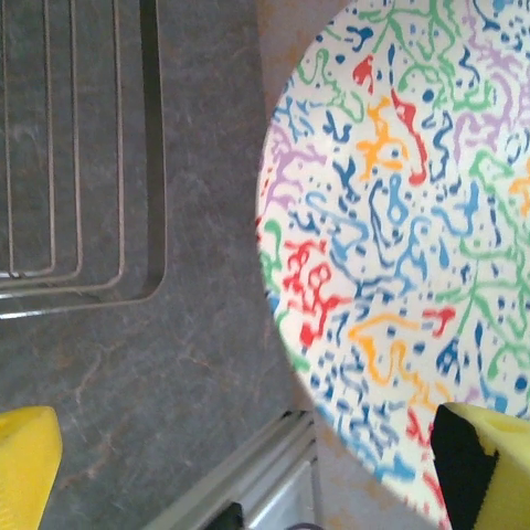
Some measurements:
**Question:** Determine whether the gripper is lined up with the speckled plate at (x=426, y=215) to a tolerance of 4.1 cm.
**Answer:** no

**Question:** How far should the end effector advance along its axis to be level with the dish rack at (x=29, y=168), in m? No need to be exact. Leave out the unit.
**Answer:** 0.23

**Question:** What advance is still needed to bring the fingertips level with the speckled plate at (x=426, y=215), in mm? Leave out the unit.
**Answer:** 99

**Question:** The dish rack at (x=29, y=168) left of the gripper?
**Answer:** yes

